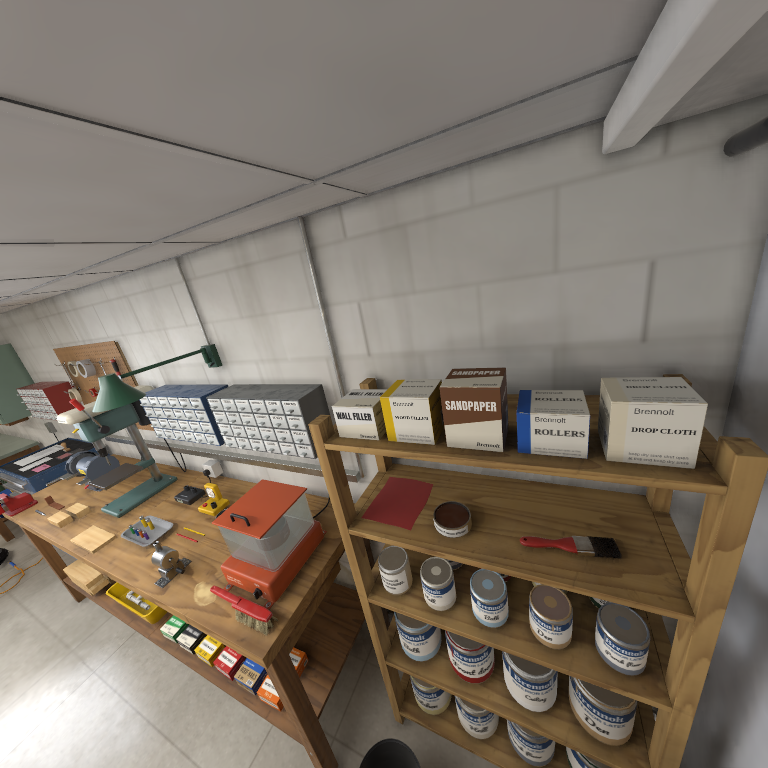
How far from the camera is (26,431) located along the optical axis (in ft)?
11.282

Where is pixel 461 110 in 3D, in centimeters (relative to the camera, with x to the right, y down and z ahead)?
(12.6, -44.5, 50.3)

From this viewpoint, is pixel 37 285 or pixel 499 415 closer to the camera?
pixel 499 415

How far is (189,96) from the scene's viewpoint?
346 mm

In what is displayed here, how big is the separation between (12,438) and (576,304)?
221.21 inches

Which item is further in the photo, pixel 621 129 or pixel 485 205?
pixel 485 205

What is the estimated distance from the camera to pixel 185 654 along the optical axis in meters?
1.588

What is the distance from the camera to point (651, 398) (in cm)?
55.1

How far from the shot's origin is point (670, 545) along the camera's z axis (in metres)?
0.757

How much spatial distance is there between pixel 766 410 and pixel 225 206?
1290 mm

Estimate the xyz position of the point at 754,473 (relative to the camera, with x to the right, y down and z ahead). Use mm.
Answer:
(579, 140, 483)

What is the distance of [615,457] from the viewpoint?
0.600 metres

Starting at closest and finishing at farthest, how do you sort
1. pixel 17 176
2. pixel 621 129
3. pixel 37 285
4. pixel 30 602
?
1. pixel 17 176
2. pixel 621 129
3. pixel 37 285
4. pixel 30 602

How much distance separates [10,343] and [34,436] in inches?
53.94

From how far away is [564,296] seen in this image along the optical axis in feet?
2.679

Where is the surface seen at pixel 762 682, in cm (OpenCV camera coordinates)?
(79.1, 62.4, 64.6)

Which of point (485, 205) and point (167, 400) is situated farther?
point (167, 400)

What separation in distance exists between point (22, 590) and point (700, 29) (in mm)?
4394

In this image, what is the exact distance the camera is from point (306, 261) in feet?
3.624

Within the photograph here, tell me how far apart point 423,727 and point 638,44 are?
218.2 centimetres

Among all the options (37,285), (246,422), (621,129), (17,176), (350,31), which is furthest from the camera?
(37,285)

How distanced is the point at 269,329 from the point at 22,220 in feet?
2.417

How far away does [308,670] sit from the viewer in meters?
1.426
